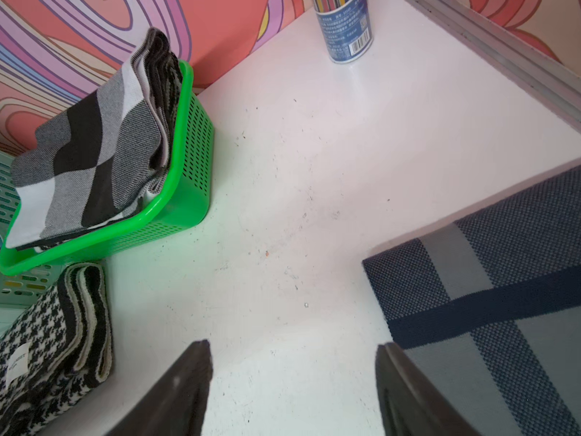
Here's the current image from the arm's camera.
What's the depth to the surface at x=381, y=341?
about 0.220 metres
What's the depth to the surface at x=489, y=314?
about 0.178 metres
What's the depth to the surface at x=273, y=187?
about 0.340 metres
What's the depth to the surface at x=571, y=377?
about 0.150 metres
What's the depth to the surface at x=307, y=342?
about 0.247 metres
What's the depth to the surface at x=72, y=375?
about 0.316 metres
